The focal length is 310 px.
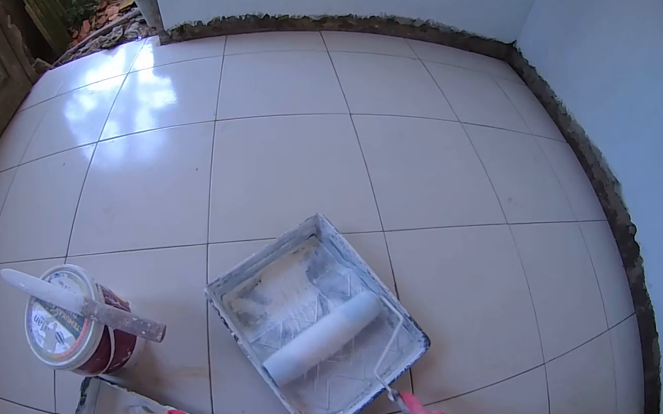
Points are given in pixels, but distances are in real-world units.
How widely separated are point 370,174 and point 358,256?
28.4cm

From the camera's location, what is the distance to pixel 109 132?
236.8 cm

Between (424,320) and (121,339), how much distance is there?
60.3 cm

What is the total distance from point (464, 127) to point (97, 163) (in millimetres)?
1175

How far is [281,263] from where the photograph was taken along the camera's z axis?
0.638 meters

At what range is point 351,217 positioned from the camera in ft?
2.393

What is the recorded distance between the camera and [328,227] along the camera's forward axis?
0.635 meters

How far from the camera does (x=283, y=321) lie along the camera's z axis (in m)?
0.556

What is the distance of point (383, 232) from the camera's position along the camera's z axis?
718 mm

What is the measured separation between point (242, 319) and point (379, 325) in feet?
0.885

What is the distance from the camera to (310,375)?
1.637 ft

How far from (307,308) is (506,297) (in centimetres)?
50.4

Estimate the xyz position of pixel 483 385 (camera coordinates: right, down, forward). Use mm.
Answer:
(352, 373, 543)

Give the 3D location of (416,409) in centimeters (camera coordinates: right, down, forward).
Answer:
(14.3, 30.4, 39.1)

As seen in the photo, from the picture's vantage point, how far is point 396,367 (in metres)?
0.512

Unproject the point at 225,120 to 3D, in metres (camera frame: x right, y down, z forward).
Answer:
(-0.299, -0.261, 0.843)

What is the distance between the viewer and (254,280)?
1.982 feet

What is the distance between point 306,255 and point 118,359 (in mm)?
437
